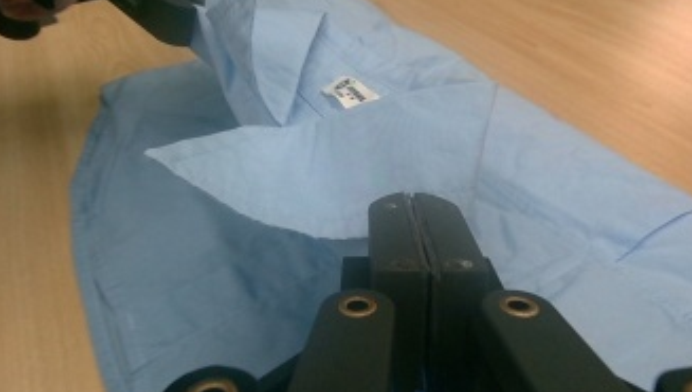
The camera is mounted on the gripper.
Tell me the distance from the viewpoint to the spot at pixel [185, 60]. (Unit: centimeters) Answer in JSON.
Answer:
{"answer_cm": 36.9}
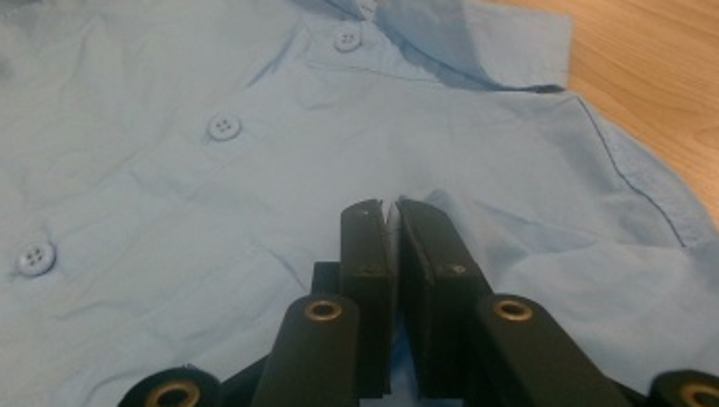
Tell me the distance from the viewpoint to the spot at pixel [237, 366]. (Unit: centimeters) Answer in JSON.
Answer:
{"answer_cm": 12.2}
